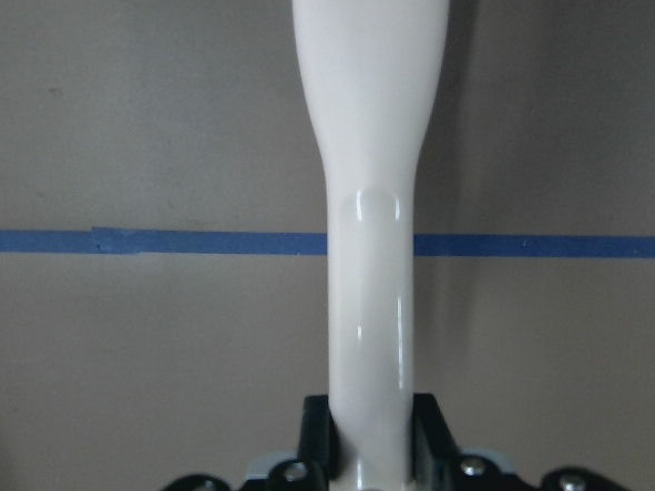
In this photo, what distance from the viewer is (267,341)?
8.79 inches

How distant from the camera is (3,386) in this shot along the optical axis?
9.14 inches

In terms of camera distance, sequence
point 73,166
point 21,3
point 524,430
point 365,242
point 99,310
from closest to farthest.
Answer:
1. point 365,242
2. point 21,3
3. point 73,166
4. point 99,310
5. point 524,430

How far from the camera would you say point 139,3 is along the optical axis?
6.60 inches

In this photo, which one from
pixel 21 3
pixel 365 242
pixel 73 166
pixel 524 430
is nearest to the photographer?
pixel 365 242

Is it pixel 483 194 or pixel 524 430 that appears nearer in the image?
pixel 483 194

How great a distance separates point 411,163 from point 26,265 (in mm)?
162

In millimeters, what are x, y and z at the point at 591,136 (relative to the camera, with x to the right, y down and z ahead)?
(98, -40, 188)

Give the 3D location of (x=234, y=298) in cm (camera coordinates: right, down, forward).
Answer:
(-3.9, 2.2, 21.4)

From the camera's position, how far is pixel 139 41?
17.3 centimetres

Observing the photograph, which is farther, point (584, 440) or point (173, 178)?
point (584, 440)

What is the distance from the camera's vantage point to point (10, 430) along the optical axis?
0.796ft

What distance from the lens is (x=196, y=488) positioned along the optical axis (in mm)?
104

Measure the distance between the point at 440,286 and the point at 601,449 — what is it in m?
0.128

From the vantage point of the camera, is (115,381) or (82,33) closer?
(82,33)

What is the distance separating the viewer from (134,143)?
18.7 cm

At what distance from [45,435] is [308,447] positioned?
178 mm

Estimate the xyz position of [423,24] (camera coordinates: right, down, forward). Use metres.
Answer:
(0.025, -0.057, 0.131)

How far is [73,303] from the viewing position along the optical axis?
0.215 metres

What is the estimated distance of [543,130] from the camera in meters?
0.186

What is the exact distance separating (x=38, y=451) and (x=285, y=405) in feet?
0.402

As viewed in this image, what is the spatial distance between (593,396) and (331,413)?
0.155 metres

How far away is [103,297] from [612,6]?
0.219 meters
